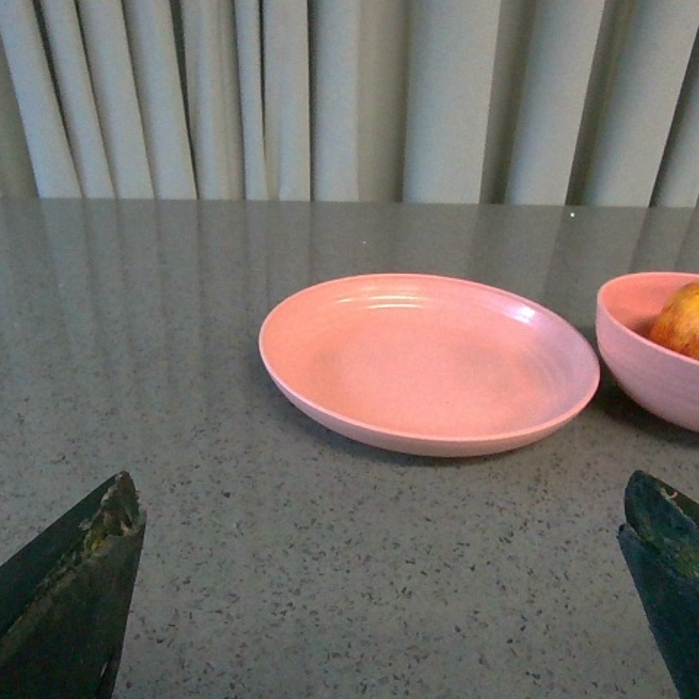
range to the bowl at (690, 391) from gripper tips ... 24.0cm
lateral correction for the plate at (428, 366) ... Right
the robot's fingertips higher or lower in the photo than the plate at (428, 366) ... Lower
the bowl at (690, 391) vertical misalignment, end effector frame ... Down 8.1cm
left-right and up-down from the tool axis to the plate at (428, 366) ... Right 6.0cm and down 11.6cm
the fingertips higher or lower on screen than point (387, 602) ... Higher
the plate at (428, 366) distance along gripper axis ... 23.4cm
